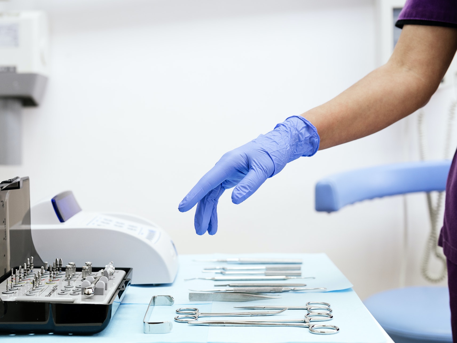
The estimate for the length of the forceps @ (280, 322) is 16 cm.
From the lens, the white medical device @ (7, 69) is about 119 cm away.
